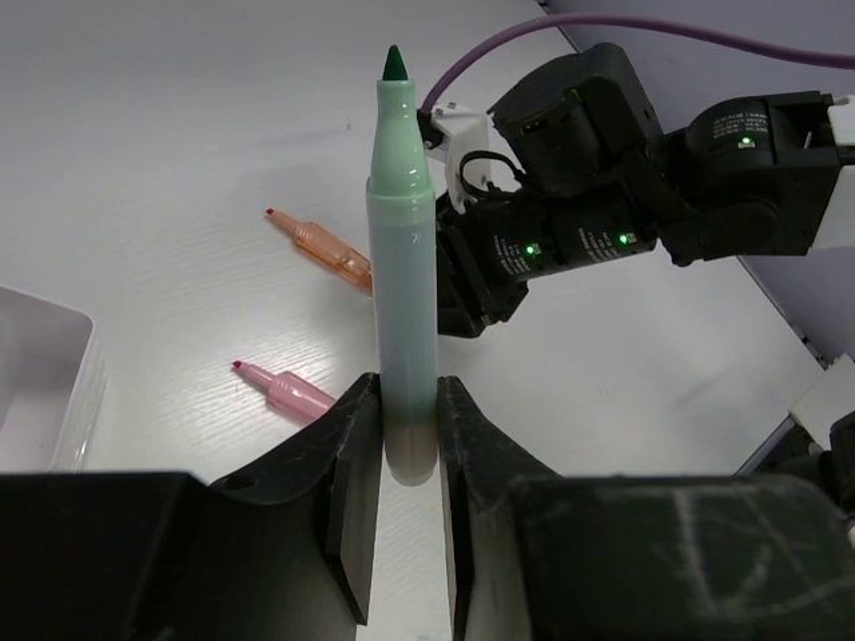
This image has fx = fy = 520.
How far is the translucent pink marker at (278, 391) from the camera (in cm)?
37.9
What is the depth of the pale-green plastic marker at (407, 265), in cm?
11.6
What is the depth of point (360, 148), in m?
0.530
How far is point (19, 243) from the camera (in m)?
0.360
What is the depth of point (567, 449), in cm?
47.0
